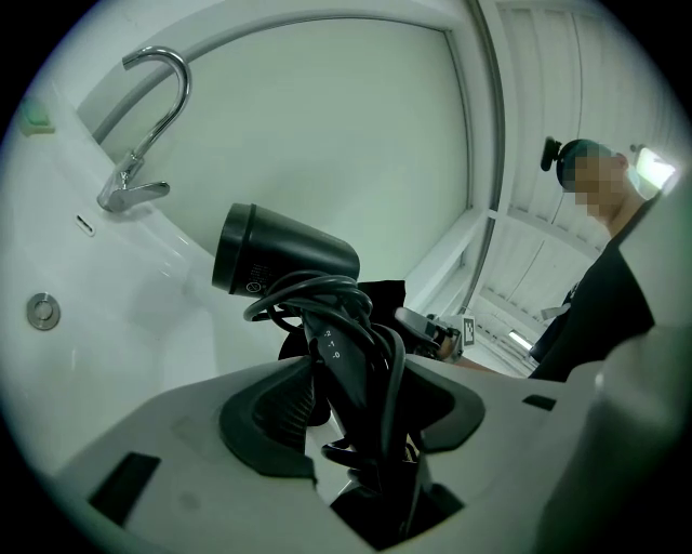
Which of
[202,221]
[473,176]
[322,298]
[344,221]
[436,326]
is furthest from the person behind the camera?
[473,176]

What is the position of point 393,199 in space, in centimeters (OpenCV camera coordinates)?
(22.6, -38.2, 75.1)

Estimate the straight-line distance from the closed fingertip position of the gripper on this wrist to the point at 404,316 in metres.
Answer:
0.146

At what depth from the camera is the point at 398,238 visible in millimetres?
942

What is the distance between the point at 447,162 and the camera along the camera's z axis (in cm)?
85.3

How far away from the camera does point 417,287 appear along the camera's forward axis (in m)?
1.176

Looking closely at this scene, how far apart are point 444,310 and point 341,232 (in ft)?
6.238

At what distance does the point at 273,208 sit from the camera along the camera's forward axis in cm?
46.5

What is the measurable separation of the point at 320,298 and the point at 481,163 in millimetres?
1711

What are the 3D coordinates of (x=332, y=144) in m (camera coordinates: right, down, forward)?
(-0.050, -0.442, 0.456)

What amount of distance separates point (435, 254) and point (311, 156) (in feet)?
3.873

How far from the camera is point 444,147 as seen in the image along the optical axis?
0.769 meters

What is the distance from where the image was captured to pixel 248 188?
392 millimetres

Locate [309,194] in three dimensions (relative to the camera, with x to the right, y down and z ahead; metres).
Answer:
(-0.128, -0.280, 0.512)

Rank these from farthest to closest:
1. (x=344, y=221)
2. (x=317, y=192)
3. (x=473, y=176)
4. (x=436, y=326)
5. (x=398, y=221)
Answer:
(x=473, y=176)
(x=398, y=221)
(x=344, y=221)
(x=317, y=192)
(x=436, y=326)

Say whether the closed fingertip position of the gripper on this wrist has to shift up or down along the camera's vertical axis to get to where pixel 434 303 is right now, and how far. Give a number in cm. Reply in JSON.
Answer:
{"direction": "down", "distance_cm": 30.2}

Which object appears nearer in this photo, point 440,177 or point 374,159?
point 374,159

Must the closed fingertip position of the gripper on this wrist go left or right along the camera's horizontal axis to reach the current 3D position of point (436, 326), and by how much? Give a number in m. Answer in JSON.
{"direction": "right", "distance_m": 0.136}

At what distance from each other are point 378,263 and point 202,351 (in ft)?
2.881

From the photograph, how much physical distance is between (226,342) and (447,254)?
4.774 feet

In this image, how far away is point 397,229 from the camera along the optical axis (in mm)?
889

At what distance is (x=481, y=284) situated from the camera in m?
2.181

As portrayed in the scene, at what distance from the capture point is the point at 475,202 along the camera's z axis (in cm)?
129.4

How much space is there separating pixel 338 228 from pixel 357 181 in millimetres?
205

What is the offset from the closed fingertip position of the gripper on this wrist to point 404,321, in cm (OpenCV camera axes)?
(7.7, 1.4, 12.1)

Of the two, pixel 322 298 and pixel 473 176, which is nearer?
pixel 322 298

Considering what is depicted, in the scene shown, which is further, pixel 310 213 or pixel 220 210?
pixel 310 213
